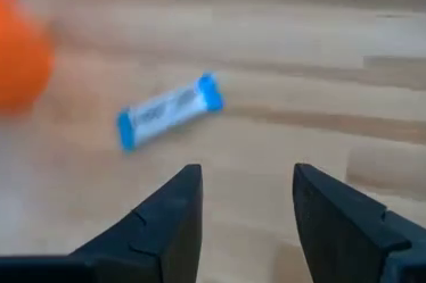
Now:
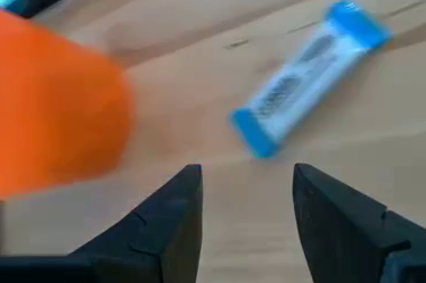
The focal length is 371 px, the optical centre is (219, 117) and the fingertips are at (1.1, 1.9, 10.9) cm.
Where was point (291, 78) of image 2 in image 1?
[162, 107]
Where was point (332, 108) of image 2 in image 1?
[179, 136]
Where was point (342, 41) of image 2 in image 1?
[198, 97]
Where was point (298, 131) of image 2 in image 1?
[152, 143]
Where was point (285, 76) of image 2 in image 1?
[159, 104]
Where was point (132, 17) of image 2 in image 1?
[77, 14]
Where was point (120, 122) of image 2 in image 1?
[35, 85]
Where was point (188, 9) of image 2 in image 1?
[120, 31]
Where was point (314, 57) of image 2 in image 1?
[180, 100]
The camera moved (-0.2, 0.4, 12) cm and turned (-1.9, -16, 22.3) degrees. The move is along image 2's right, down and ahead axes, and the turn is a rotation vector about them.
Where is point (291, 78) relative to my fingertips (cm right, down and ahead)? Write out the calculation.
Same point in image 1: (162, 107)
Lens distortion: small, but the shift is too small to rely on once the turn is undone
Depth ≈ 21.2 cm
Right of the camera = (x - centre x) * depth / focal length = (291 - 219) * 21.2 / 371 = 4.1 cm
Down from the camera = (y - centre y) * depth / focal length = (78 - 117) * 21.2 / 371 = -2.2 cm
Offset = (right, down, depth) - fingertips = (4.1, -2.2, 21.2) - (1.1, 1.9, 10.9) = (3.0, -4.1, 10.3) cm
Between the fingers? no
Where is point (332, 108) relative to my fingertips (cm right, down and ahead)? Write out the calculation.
Same point in image 1: (179, 136)
Lens distortion: small
With the camera's turn undone = (179, 136) rotated by (1.9, 16, -22.3) degrees = (289, 118)
Disparity in x = 289 - 332 = -43 px
Pixels from centre = 289 - 219 = 70 px
Depth = (focal length * move right - pixels from centre * move ahead) / disparity = (371 * (-0.2) - 70 * 12) / (-43) = (-74.2 - 840) / (-43) = -914.2 / (-43) = 21.3 cm
Right of the camera = (x - centre x) * depth / focal length = (332 - 219) * 21.3 / 371 = 6.5 cm
Down from the camera = (y - centre y) * depth / focal length = (108 - 117) * 21.3 / 371 = -0.5 cm
Offset = (right, down, depth) - fingertips = (6.5, -0.5, 21.3) - (1.1, 1.9, 10.9) = (5.4, -2.4, 10.4) cm
Between the fingers? no
